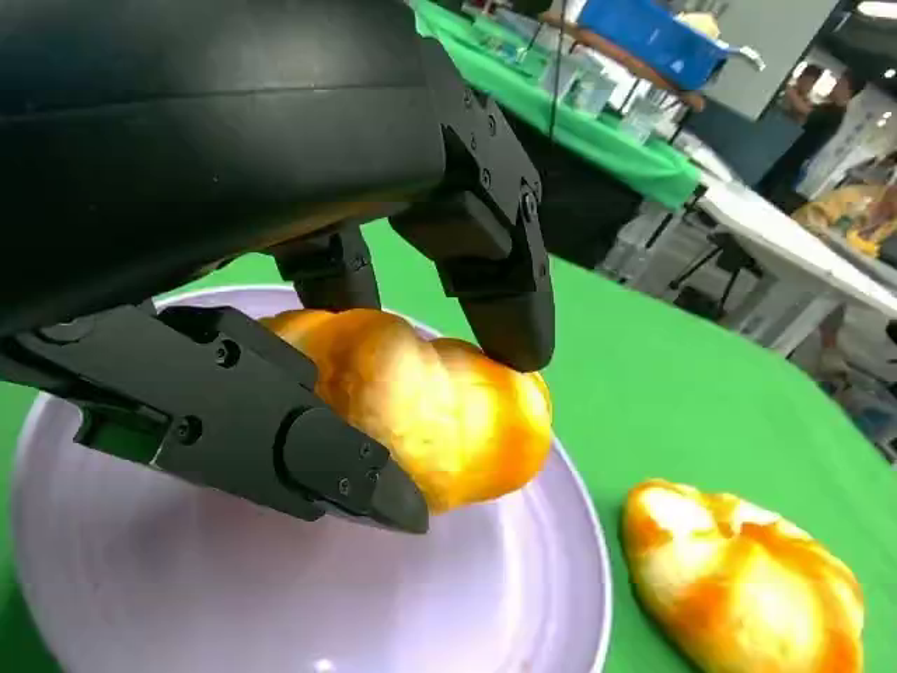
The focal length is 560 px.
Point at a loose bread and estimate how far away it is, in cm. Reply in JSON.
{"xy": [742, 581], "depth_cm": 21.2}
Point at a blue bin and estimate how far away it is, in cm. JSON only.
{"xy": [658, 27], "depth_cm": 84.0}
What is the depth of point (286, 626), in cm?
15.8
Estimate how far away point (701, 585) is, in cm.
21.5
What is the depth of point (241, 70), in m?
0.06
